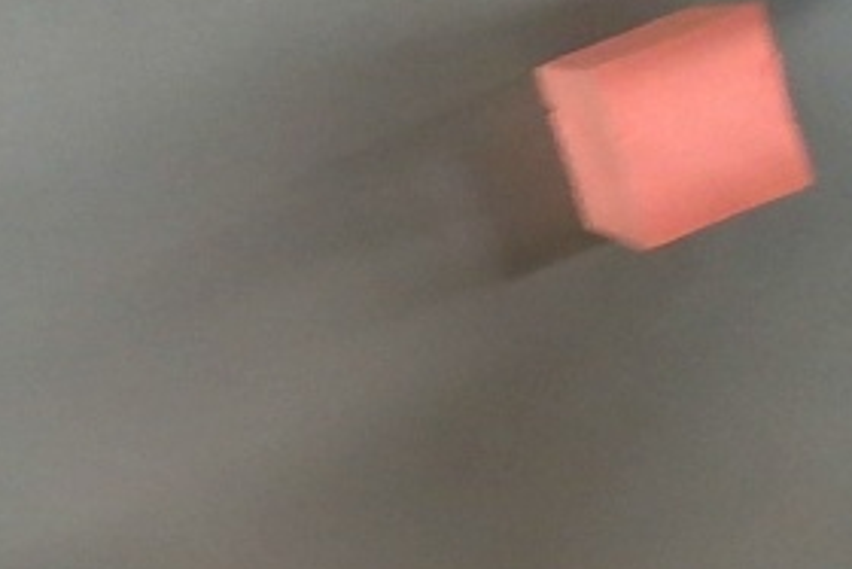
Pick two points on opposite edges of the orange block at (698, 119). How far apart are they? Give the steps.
Physical size ≈ 7.9 cm
Opposite edges: (563, 163), (785, 91)
Size in the image = √((785 - 563)² + (163 - 91)²) = 233 px
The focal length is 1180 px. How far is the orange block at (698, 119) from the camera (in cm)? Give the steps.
Distance = focal length × physical size / size in the image = 1180 × 7.9 / 233 = 40.0 cm
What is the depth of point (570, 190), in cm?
43.4
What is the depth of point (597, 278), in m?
0.444
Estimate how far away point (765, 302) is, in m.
0.452
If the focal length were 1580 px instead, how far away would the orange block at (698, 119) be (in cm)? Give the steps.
Distance = focal length × physical size / size in the image = 1580 × 7.9 / 233 = 53.6 cm
